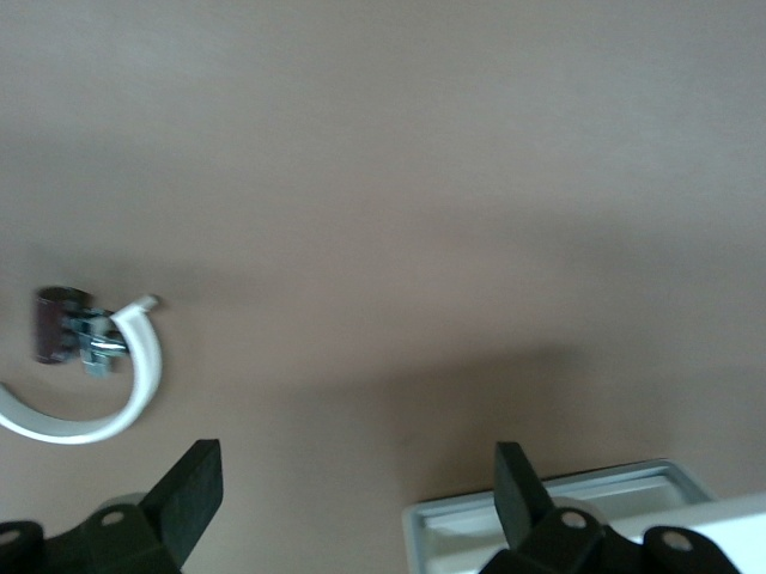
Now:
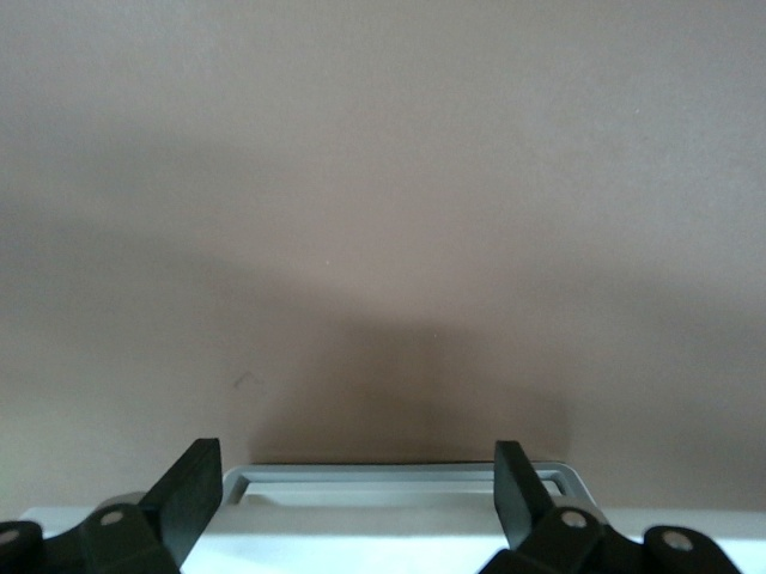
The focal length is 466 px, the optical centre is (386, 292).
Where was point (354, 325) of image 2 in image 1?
[499, 383]
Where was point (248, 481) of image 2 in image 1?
[423, 517]
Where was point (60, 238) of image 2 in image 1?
[257, 353]
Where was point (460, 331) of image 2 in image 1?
[581, 374]
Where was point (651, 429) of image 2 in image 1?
[732, 423]
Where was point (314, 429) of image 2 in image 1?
[469, 467]
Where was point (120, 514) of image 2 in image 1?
on the gripper
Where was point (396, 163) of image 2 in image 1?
[527, 258]
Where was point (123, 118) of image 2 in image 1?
[308, 255]
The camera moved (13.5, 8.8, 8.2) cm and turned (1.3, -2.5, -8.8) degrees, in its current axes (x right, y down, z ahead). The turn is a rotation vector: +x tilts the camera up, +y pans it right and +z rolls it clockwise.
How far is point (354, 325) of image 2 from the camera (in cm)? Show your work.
Match in image 1: (499, 383)
Lens distortion: small
Without the rotation = (499, 383) rotated by (-1.3, 2.5, 8.8) degrees = (505, 413)
Disparity in x = 505 - 354 = 151 px
Pixels from centre = 505 - 386 = 119 px
Depth = (focal length * move right - pixels from centre * move ahead) / disparity = (466 * 13.5 - 119 * 8.2) / 151 = (6291 - 975.8) / 151 = 5315.2 / 151 = 35.2 cm
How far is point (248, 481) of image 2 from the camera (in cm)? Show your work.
Match in image 1: (423, 517)
Lens distortion: small
Without the rotation = (423, 517) rotated by (-1.3, 2.5, 8.8) degrees = (408, 535)
Disparity in x = 408 - 248 = 160 px
Pixels from centre = 408 - 386 = 22 px
Depth = (focal length * move right - pixels from centre * move ahead) / disparity = (466 * 13.5 - 22 * 8.2) / 160 = (6291 - 180.4) / 160 = 6110.6 / 160 = 38.2 cm
